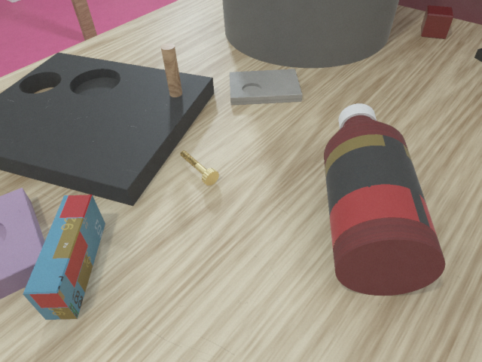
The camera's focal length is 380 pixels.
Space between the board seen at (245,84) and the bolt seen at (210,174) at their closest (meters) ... 0.089 m
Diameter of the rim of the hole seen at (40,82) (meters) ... 0.043 m
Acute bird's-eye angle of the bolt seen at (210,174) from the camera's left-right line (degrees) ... 49 deg
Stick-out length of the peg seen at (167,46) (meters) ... 0.050 m
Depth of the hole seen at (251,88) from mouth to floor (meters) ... 0.003 m
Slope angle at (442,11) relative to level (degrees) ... 1 deg
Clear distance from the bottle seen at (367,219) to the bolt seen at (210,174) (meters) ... 0.086 m
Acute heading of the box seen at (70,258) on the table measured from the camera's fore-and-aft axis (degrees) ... 1 deg
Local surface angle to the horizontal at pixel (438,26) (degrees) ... 90 deg
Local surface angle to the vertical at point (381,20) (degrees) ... 1 deg
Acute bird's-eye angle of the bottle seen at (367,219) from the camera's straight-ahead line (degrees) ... 7 deg
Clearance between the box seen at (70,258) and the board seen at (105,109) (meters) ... 0.022 m
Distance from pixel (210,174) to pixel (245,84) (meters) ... 0.142 m
